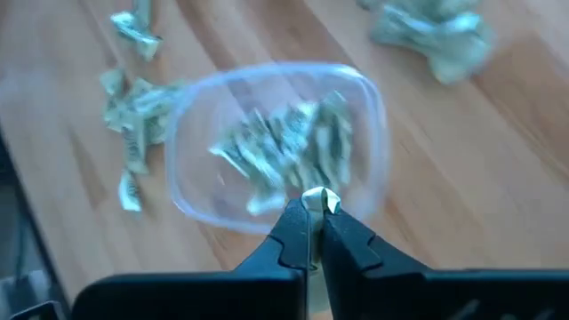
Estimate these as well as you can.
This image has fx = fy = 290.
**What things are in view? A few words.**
Clear plastic container, crumpled greenish wrapped pieces, wooden table, black gripper

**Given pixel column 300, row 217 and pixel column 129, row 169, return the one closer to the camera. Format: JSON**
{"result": "pixel column 300, row 217"}

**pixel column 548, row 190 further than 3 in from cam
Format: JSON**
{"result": true}

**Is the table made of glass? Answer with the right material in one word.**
Wood

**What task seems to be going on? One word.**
Sorting

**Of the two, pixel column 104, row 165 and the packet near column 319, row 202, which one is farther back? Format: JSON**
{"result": "pixel column 104, row 165"}

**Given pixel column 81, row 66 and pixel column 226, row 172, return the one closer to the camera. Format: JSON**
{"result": "pixel column 226, row 172"}

